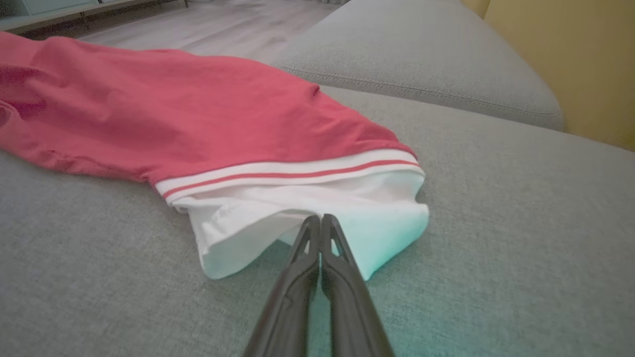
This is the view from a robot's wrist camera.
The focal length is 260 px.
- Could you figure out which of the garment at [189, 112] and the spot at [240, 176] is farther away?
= garment at [189, 112]
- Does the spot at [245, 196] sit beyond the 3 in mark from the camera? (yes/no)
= Yes.
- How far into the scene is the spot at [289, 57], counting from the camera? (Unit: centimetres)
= 51.7
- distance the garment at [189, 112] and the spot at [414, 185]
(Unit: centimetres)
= 16.3
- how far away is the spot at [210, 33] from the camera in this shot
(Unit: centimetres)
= 189.8
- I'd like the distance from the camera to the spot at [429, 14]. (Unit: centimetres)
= 81.8
